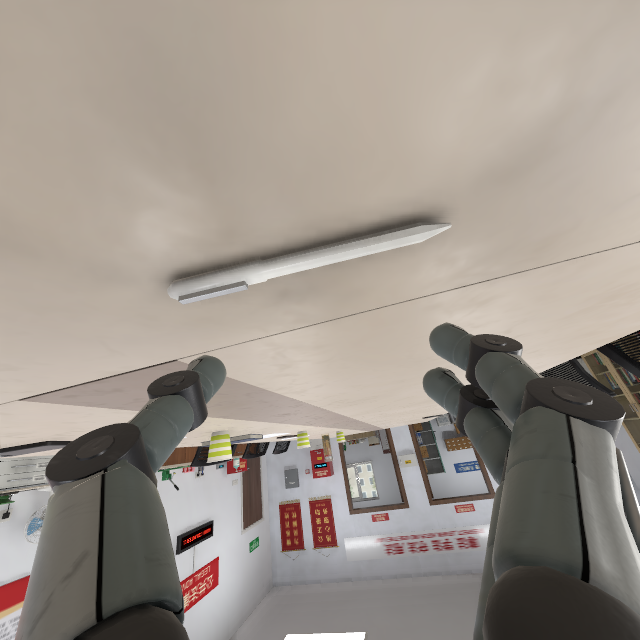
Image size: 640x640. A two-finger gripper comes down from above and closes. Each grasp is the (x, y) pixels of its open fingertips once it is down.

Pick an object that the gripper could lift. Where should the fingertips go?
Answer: [[293, 233], [307, 272]]

